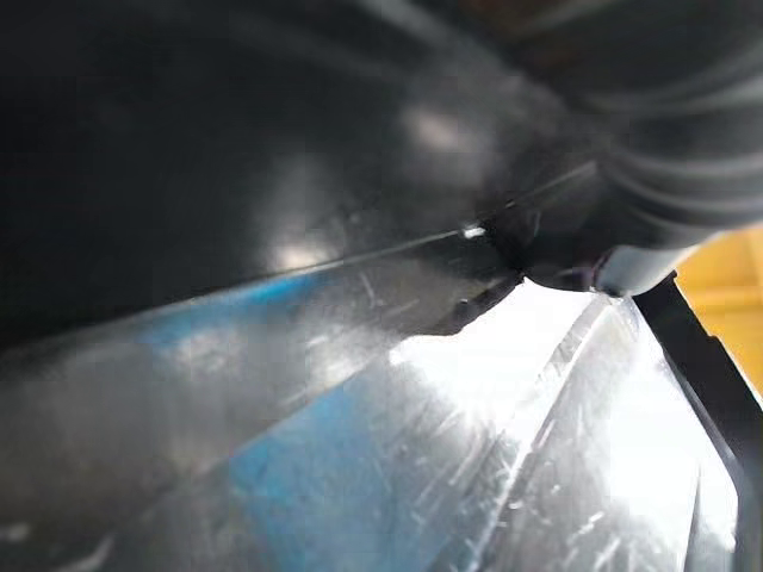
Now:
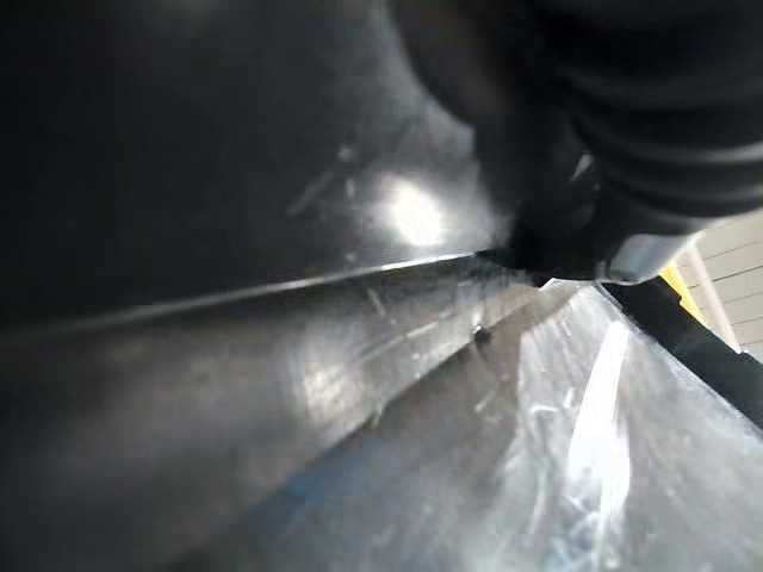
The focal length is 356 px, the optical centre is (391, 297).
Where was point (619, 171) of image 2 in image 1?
on the gripper
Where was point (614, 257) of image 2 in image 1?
on the gripper
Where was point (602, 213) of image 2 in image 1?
on the gripper
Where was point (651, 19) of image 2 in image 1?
on the gripper
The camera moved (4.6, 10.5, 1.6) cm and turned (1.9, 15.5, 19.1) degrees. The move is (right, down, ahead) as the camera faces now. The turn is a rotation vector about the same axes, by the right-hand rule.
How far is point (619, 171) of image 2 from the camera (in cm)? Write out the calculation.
Match in image 1: it moves with the camera, so can't triangulate
Depth by eye ≈ 6.7 cm
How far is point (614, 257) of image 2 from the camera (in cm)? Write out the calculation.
Match in image 1: it moves with the camera, so can't triangulate
Depth by eye ≈ 7.9 cm
